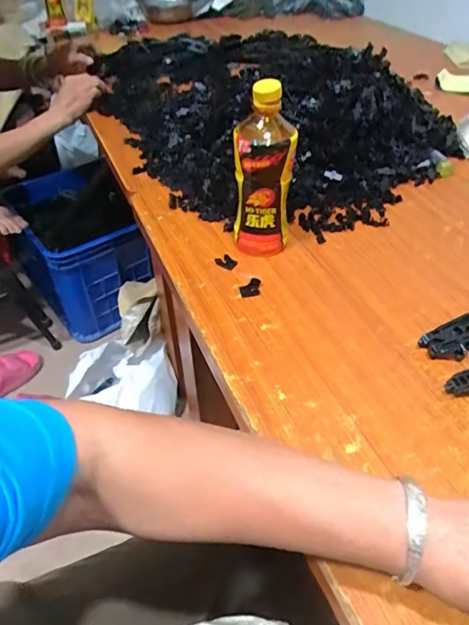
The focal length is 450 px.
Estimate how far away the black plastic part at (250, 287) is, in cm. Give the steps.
Endpoints: (239, 287), (260, 287)
Real size: about 2.5 cm
Size in the image = 260 - 239 = 21 px
Depth = focal length * real size / size in the image = 450 * 2.5 / 21 = 53.6 cm
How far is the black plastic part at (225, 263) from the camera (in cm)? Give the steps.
Endpoints: (215, 258), (231, 270)
Real size: about 2.6 cm
Size in the image = sqrt((231 - 215)^2 + (270 - 258)^2) = 20 px
Depth = focal length * real size / size in the image = 450 * 2.6 / 20 = 58.5 cm
